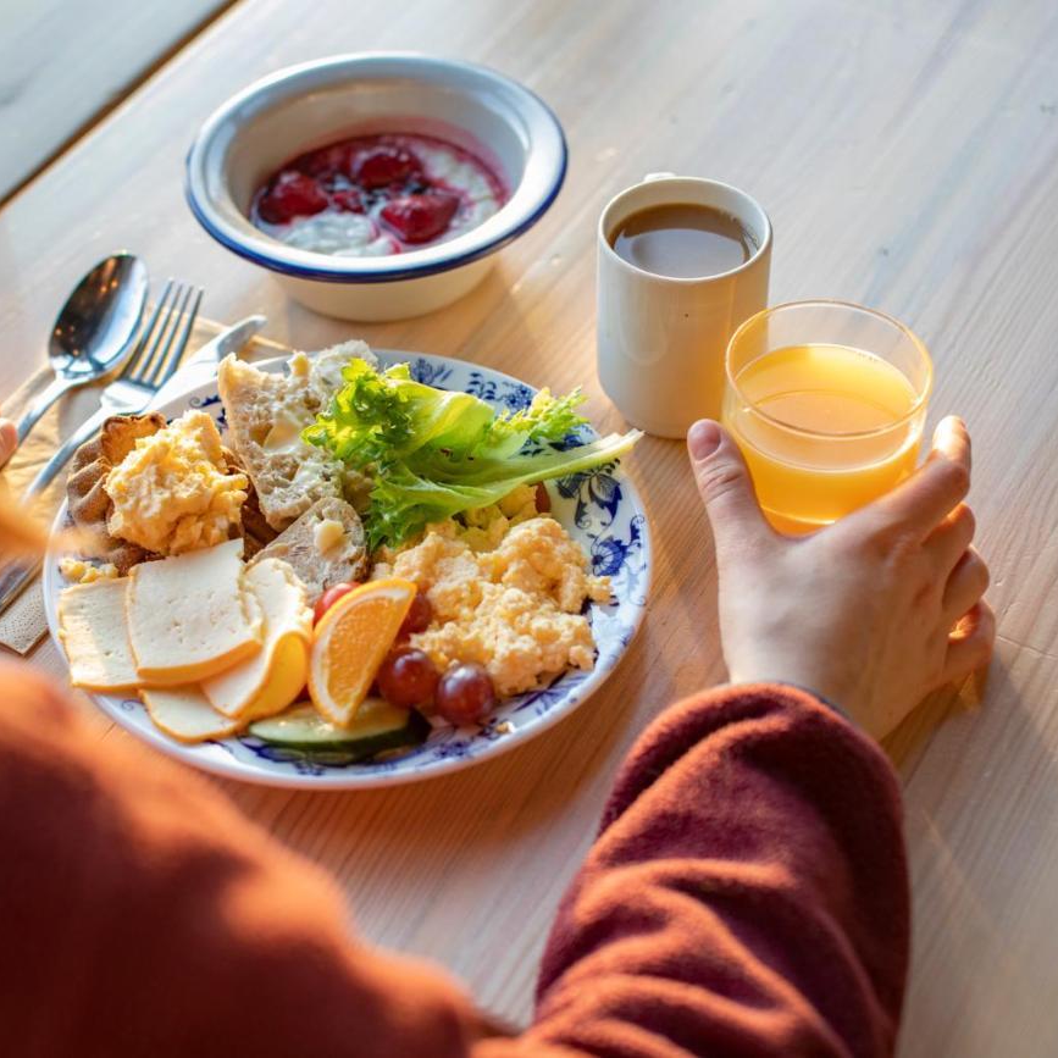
A straight line from the metal spoon at column 75, row 365 to the metal fork at column 112, row 402 would be 0.03 m long.
Depth-wise, the white ceramic bowl at column 372, row 111 exceeds pixel column 825, row 747 by 0.29 m.
Of the metal fork and the white plate, the one with the larger depth is the metal fork.
